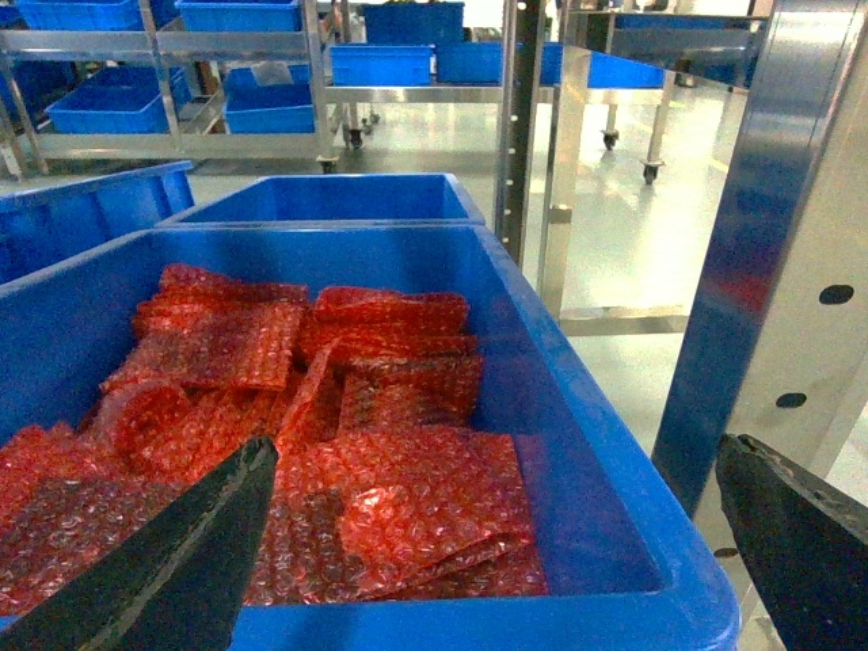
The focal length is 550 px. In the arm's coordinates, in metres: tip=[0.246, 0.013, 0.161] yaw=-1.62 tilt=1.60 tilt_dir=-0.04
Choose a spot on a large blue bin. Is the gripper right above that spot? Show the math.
Large blue bin: pixel (638, 582)
Where the gripper would land: (481, 613)
Offset right in the image: about 0.044 m
Offset up in the image: about 0.019 m
Image right, in the arm's axes = (cos(yaw), sin(yaw)) = (cos(-1.62), sin(-1.62)) = (-0.049, -0.999)
Image up, in the arm's axes = (-sin(yaw), cos(yaw)) = (0.999, -0.049)
Move = offset right * image right + offset up * image up = 0.044 * (-0.049, -0.999) + 0.019 * (0.999, -0.049) = (0.017, -0.045) m
Target = tip + move = (0.246, 0.013) + (0.017, -0.045) = (0.263, -0.032) m
Distance to move = sqrt(0.017^2 + (-0.045)^2) = 0.048 m
Lined up (within 0.02 m)? 0.048 >= 0.02, so no
